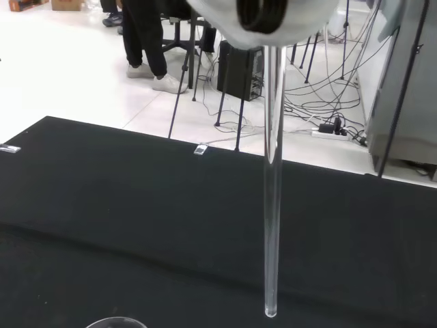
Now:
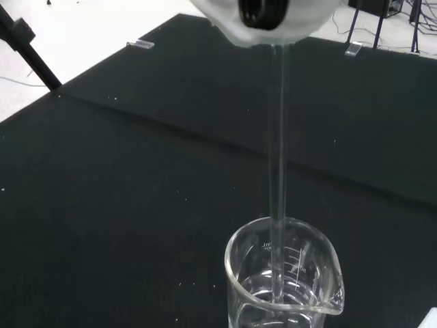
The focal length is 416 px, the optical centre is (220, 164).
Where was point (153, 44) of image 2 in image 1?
[19, 148]
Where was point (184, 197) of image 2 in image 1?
[43, 301]
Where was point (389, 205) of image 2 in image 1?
[219, 287]
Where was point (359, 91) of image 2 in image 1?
[203, 188]
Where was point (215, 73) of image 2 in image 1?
[79, 176]
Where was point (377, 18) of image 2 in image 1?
[240, 101]
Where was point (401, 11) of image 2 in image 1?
[261, 95]
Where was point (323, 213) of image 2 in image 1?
[166, 301]
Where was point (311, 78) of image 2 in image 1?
[164, 177]
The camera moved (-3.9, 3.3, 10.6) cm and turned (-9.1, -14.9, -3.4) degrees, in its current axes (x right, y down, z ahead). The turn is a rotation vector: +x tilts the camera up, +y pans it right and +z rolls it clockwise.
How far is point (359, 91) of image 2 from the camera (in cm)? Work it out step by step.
Match in image 1: (203, 188)
Lens distortion: small
With the camera's turn undone = (203, 188) rotated by (9.1, 14.9, 3.4) degrees = (314, 123)
Parallax in x = 314 - 359 = -45 px
Pixels from centre = 314 - 220 = 94 px
Depth = (focal length × move right - pixels from centre × move ahead) / parallax = (416 × (-3.9) - 94 × 10.6) / (-45) = (-1622.4 - 996.4) / (-45) = -2618.8 / (-45) = 58.2 cm
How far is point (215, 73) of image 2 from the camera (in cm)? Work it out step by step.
Match in image 1: (79, 176)
Lens distortion: small
With the camera's turn undone = (79, 176) rotated by (9.1, 14.9, 3.4) degrees = (193, 105)
Parallax in y = 105 - 73 = 32 px
Pixels from centre = 105 - 164 = -59 px
Depth = (focal length × move down - pixels from centre × move ahead) / parallax = (416 × 3.3 - (-59) × 10.6) / 32 = (1372.8 - (-625.4)) / 32 = 1998.2 / 32 = 62.4 cm
